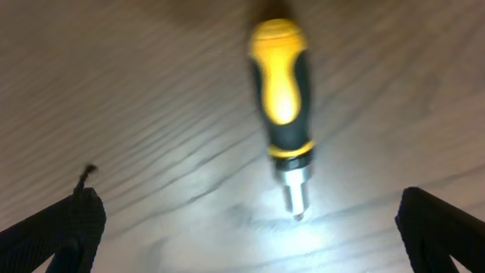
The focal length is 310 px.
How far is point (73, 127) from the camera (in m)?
0.181
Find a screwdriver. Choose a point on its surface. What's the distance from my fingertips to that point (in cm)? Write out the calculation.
Where the fingertips would meet: pixel (247, 213), depth ≈ 9.5 cm
Screwdriver: pixel (277, 41), depth ≈ 14.0 cm
Forward = object depth - fingertip depth = 14.0 - 9.5 = 4.5 cm
Right of the fingertips ≈ 1.3 cm
Down from the fingertips ≈ -6.2 cm
Distance = √(forward² + right² + down²) = √(4.5² + 1.3² + (-6.2)²) = 7.8 cm
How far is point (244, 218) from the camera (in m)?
0.196
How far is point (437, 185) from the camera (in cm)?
18.9
